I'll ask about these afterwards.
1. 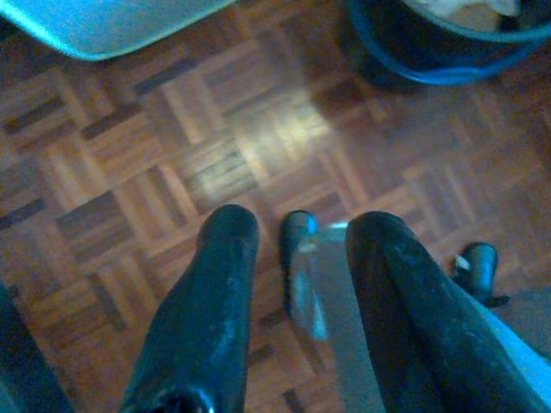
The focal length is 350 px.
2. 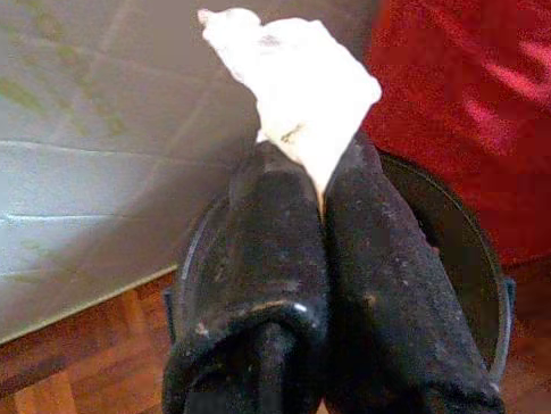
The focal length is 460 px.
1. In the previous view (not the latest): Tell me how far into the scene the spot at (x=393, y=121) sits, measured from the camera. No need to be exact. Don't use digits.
Six hundred thirty-five millimetres.
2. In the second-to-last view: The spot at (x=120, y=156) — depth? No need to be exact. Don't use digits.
Six hundred forty millimetres.
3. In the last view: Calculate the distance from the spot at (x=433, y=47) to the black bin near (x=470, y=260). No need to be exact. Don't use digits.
Two hundred seventeen millimetres.
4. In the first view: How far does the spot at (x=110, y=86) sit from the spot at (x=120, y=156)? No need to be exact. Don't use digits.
One hundred twenty-four millimetres.
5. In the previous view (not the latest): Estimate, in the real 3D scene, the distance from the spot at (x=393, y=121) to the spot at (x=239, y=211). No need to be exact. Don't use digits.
Six hundred three millimetres.
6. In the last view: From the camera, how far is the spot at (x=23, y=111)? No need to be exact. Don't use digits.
Three hundred forty-three millimetres.
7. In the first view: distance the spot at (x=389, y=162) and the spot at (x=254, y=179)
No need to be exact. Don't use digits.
Two hundred forty-eight millimetres.
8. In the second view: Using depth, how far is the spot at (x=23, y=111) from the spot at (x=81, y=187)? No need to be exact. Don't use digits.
One hundred seventeen millimetres.
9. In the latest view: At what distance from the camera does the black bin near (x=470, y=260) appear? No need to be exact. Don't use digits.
Four hundred twenty-eight millimetres.
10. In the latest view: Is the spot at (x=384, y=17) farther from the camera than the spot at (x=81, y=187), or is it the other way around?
The spot at (x=81, y=187).
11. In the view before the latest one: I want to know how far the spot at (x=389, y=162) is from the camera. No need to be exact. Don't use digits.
Six hundred thirty-nine millimetres.
